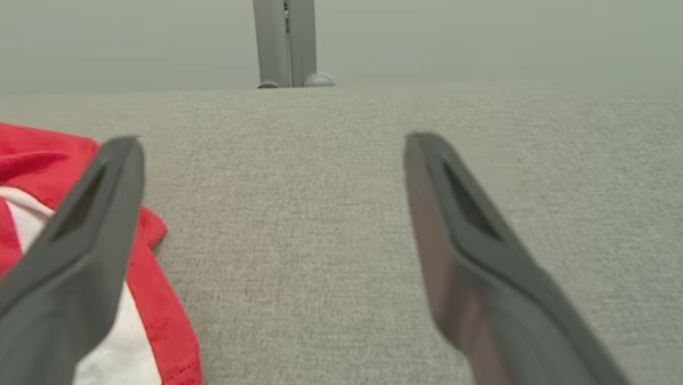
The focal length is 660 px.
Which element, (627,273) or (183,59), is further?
(183,59)

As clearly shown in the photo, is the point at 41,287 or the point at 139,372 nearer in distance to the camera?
the point at 41,287

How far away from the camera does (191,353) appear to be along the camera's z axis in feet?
0.79

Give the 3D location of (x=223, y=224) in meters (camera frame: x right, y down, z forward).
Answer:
(-0.061, 0.017, 0.334)

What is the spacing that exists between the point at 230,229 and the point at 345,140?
0.10m

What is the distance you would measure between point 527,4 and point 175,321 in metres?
0.48

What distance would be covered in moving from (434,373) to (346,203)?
0.11 metres

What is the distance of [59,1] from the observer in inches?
24.33

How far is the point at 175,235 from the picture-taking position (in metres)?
0.33

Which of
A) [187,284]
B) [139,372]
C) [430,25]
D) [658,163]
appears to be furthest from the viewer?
[430,25]

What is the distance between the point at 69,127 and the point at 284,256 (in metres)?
0.20

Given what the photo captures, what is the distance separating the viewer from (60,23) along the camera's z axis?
631 mm

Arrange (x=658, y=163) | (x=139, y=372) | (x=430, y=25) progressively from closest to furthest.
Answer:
(x=139, y=372), (x=658, y=163), (x=430, y=25)

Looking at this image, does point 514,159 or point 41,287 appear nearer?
point 41,287

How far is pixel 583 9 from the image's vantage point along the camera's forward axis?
1.981 feet

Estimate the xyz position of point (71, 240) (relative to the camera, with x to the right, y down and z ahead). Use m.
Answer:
(-0.035, 0.007, 0.083)

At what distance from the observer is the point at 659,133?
1.337 feet

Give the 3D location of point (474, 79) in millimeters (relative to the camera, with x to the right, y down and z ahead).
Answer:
(126, -109, 643)

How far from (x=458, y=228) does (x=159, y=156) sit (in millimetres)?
322

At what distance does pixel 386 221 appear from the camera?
33.7 cm

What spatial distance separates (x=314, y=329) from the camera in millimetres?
280

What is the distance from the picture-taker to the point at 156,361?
23.4 cm

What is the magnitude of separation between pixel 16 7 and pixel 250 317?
51.2 cm
